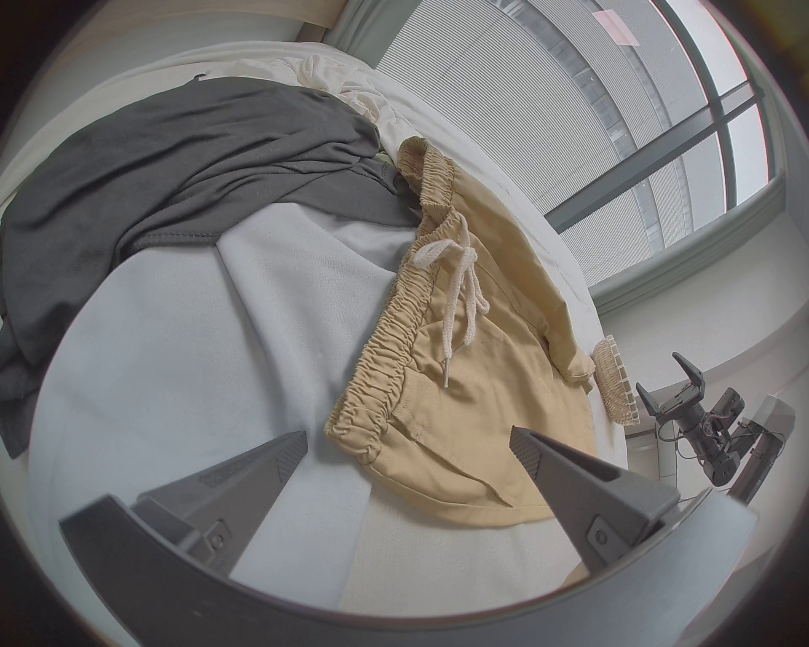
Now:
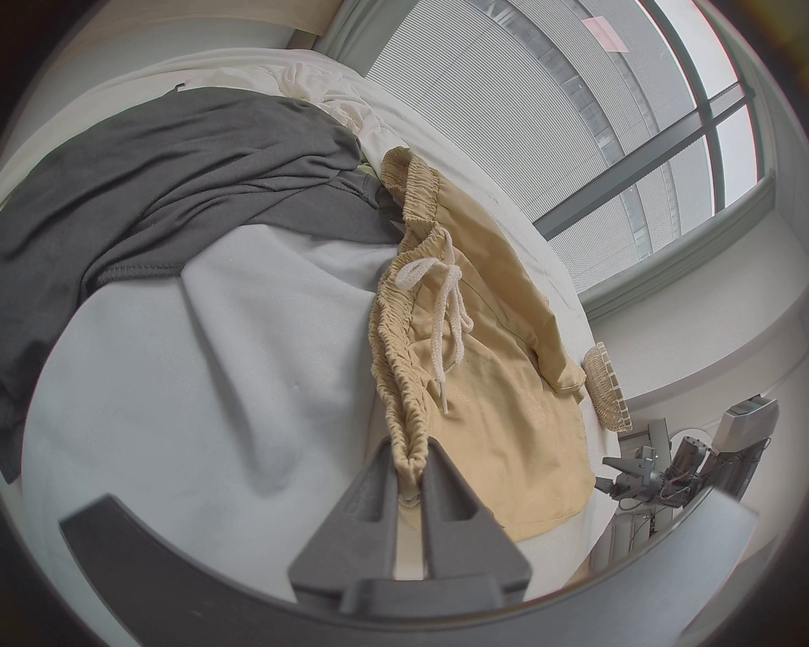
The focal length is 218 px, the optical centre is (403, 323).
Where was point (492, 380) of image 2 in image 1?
[505, 362]
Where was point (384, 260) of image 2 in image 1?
[404, 242]
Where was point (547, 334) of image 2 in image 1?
[558, 321]
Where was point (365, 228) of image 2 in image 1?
[385, 212]
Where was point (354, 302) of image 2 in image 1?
[376, 280]
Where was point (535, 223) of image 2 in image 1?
[546, 215]
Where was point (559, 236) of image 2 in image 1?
[570, 230]
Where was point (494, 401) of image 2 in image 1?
[505, 382]
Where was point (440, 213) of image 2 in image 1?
[455, 200]
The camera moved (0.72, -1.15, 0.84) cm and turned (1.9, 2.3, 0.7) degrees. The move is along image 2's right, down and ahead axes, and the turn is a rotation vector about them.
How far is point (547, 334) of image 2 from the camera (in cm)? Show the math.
In image 1: (558, 321)
Lens distortion: too large to triangulate
Estimated depth ≈ 25.2 cm
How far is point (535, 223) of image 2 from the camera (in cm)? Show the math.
In image 1: (546, 215)
Lens distortion: too large to triangulate
Estimated depth ≈ 124.4 cm
